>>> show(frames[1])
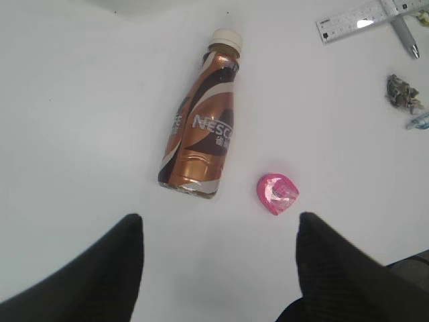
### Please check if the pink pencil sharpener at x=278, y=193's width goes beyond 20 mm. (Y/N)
Y

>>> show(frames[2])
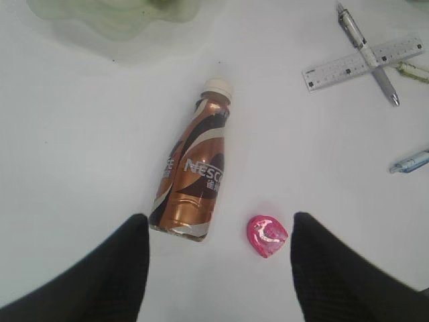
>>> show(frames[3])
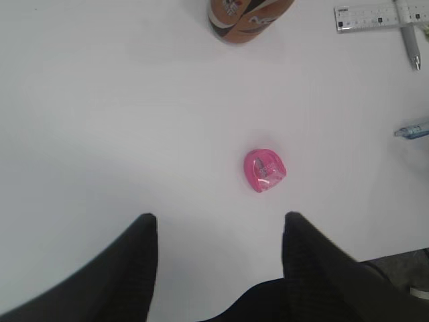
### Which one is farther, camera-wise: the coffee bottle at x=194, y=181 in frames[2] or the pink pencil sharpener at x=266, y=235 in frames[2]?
From the camera's viewpoint, the farther of the coffee bottle at x=194, y=181 in frames[2] and the pink pencil sharpener at x=266, y=235 in frames[2] is the pink pencil sharpener.

